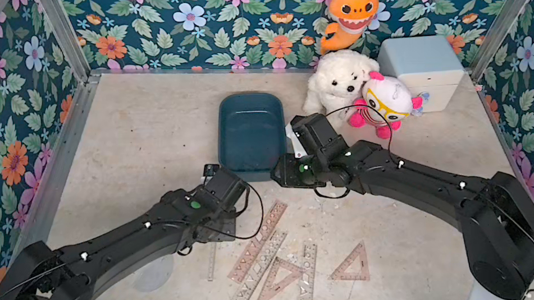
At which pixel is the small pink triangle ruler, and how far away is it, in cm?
(341, 273), 86.1 cm
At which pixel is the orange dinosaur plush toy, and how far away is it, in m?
(354, 6), 0.980 m
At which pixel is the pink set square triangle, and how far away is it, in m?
(269, 288), 0.841 m
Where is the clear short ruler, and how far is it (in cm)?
(307, 283), 84.7 cm
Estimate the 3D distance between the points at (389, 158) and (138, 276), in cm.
57.3
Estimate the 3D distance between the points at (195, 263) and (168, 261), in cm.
5.8
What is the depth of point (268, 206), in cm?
95.8
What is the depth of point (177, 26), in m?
1.145
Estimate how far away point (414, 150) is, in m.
1.057
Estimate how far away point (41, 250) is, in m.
0.458
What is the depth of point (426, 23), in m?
1.145
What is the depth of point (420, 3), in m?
1.094
